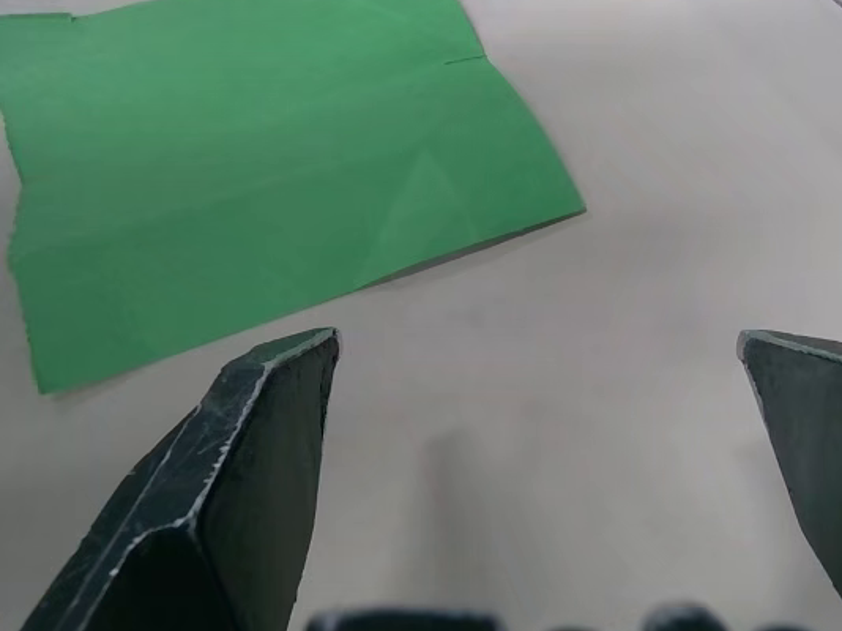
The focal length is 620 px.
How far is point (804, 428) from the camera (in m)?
0.084
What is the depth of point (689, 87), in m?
0.191
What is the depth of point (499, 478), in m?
0.124
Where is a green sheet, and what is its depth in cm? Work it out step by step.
Pixel: (243, 149)
Edges: (19, 209), (482, 51)
Size in pixels = sqrt((482 - 19)^2 + (209 - 51)^2) = 489 px
Actual size: about 13.6 cm
Distance from the camera = focal length * actual size / size in pixels = 620 * 13.6 / 489 = 17.2 cm
